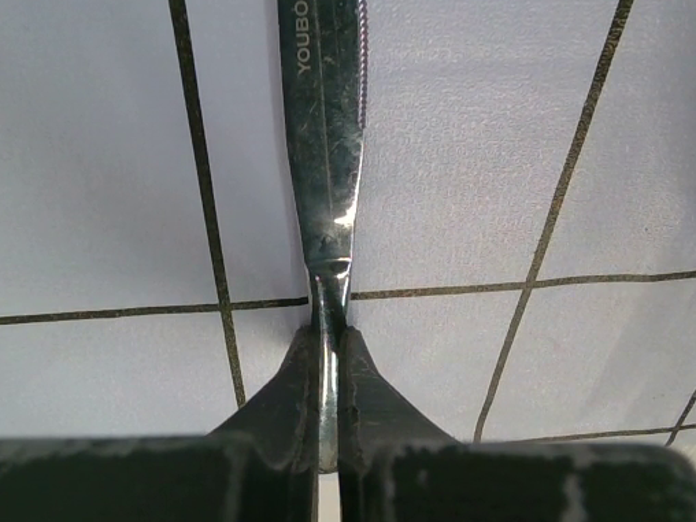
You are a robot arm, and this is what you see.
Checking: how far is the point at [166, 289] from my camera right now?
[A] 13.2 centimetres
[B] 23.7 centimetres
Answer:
[A] 13.2 centimetres
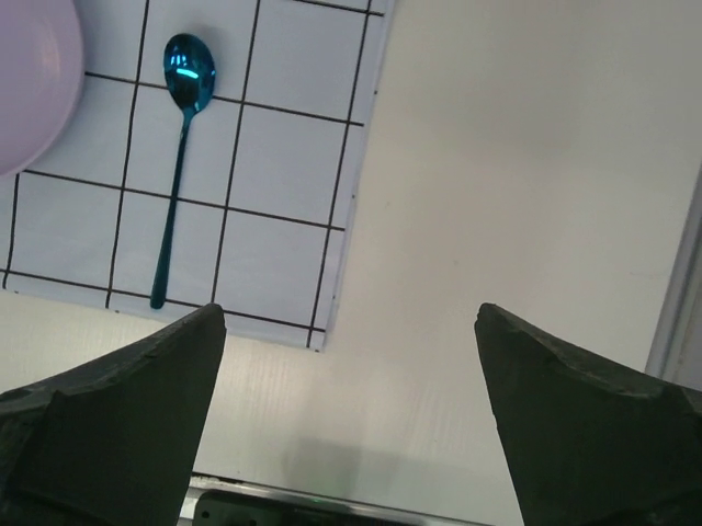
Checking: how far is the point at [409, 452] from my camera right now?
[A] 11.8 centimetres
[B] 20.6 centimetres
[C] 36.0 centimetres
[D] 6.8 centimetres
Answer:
[C] 36.0 centimetres
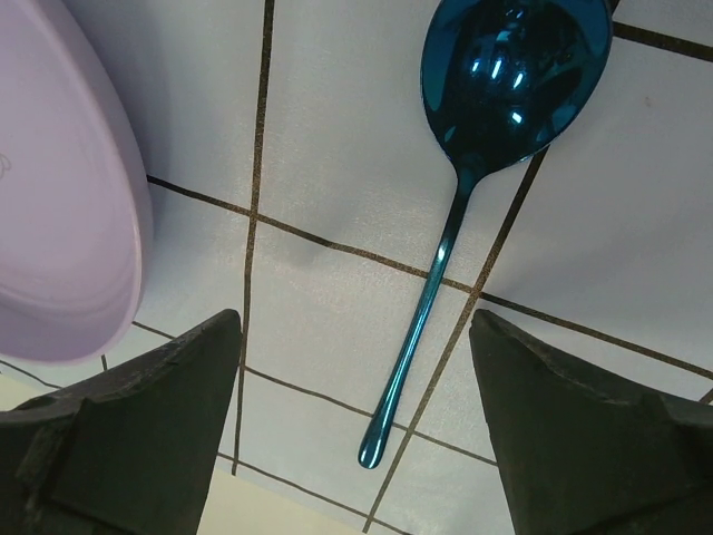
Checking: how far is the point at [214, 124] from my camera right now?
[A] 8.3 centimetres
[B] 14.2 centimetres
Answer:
[B] 14.2 centimetres
